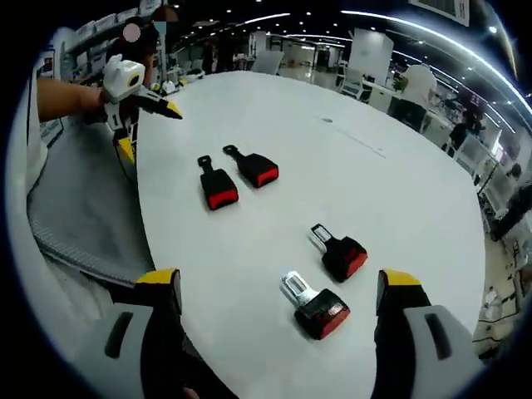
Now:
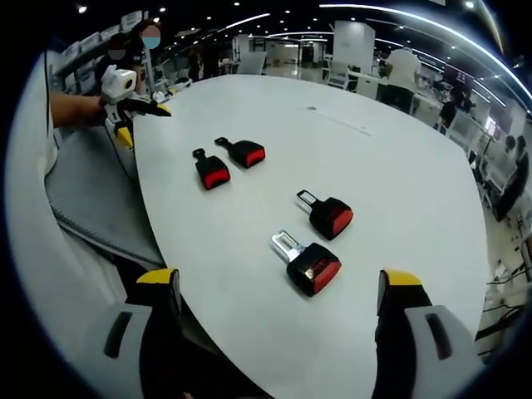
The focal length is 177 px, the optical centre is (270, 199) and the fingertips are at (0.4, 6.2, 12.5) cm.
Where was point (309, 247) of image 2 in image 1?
[320, 293]
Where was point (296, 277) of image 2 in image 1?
[303, 321]
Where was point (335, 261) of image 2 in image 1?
[344, 307]
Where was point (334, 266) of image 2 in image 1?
[343, 312]
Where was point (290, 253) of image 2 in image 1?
[300, 296]
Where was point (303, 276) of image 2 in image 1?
[310, 320]
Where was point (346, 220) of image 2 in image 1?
[359, 263]
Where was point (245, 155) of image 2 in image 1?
[256, 174]
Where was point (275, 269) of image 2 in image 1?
[282, 310]
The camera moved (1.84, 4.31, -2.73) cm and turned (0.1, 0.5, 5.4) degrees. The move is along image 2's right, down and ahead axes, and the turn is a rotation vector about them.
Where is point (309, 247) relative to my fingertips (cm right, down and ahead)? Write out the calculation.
Same point in image 1: (320, 293)
Lens distortion: too large to triangulate
Depth by eye ≈ 20.2 cm
Right of the camera ≈ 4.7 cm
Down from the camera ≈ 5.7 cm
Offset = (right, down, depth) - fingertips = (4.7, 5.7, 20.2) - (0.4, 6.2, 12.5) = (4.3, -0.5, 7.7) cm
Between the fingers? no
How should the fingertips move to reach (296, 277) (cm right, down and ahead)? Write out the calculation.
Same point in image 1: (303, 321)
Lens distortion: too large to triangulate
Depth by eye ≈ 18.7 cm
Right of the camera ≈ 3.0 cm
Down from the camera ≈ 8.9 cm
Offset = (right, down, depth) - fingertips = (3.0, 8.9, 18.7) - (0.4, 6.2, 12.5) = (2.6, 2.7, 6.2) cm
Between the fingers? no
